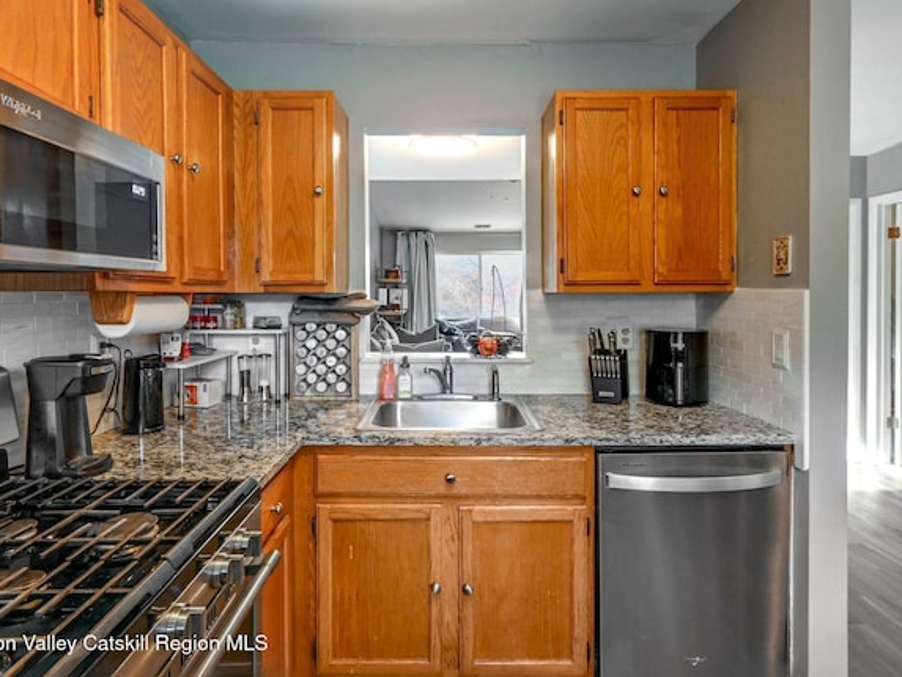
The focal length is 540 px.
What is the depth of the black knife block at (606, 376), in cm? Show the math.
Edges: (608, 350), (608, 404)
Real size ≈ 23.2 cm
Size in pixels = 404 - 350 = 54 px
Distance = focal length * real size / size in pixels = 540 * 23.2 / 54 = 232.0 cm
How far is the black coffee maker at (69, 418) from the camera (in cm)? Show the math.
Edges: (69, 354), (69, 476)
Real size ≈ 32.2 cm
Size in pixels = 476 - 354 = 122 px
Distance = focal length * real size / size in pixels = 540 * 32.2 / 122 = 142.5 cm
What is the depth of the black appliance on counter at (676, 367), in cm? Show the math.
Edges: (676, 328), (676, 407)
Real size ≈ 32.4 cm
Size in pixels = 407 - 328 = 79 px
Distance = focal length * real size / size in pixels = 540 * 32.4 / 79 = 221.5 cm
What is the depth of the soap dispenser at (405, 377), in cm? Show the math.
Edges: (405, 355), (405, 399)
Real size ≈ 19.5 cm
Size in pixels = 399 - 355 = 44 px
Distance = focal length * real size / size in pixels = 540 * 19.5 / 44 = 239.3 cm
